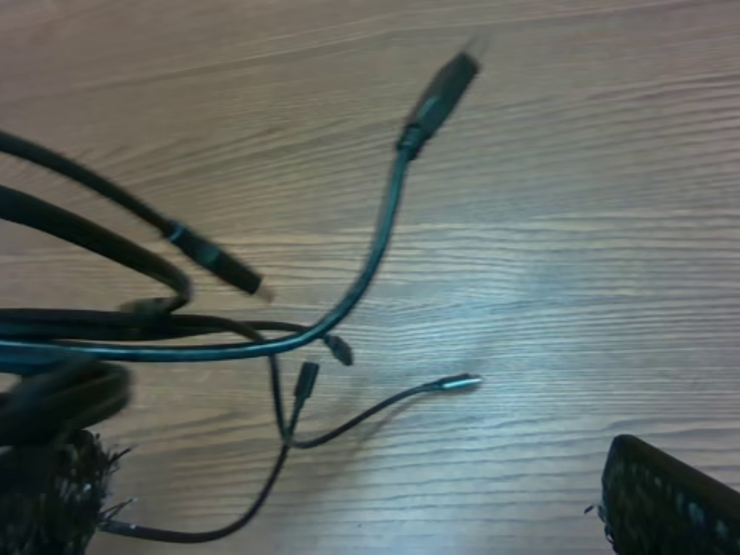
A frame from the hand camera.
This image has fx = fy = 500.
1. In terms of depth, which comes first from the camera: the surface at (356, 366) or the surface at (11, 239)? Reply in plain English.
The surface at (356, 366) is the nearer one.
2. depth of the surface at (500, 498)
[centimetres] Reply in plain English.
Maybe 36.5 cm.
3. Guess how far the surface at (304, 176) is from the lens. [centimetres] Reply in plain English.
48.5 cm or so.
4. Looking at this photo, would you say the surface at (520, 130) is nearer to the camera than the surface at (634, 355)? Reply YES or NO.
NO
